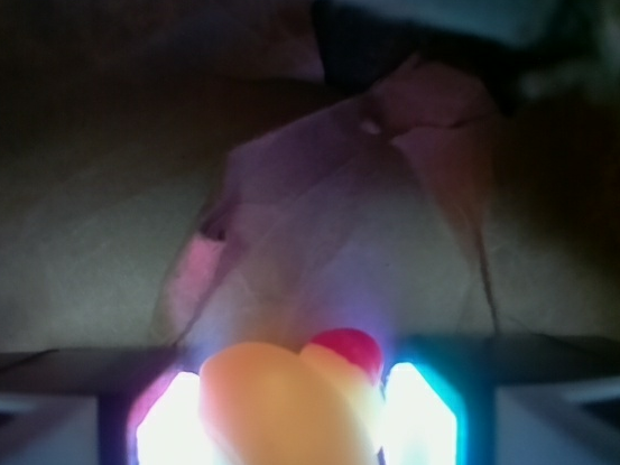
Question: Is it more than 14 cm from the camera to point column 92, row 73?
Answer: No

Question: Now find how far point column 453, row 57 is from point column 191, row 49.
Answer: Approximately 4.9 cm

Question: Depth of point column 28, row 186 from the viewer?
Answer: Approximately 6.3 cm

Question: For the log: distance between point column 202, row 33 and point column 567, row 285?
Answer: Approximately 8.5 cm

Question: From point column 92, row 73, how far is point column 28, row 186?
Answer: Approximately 2.4 cm

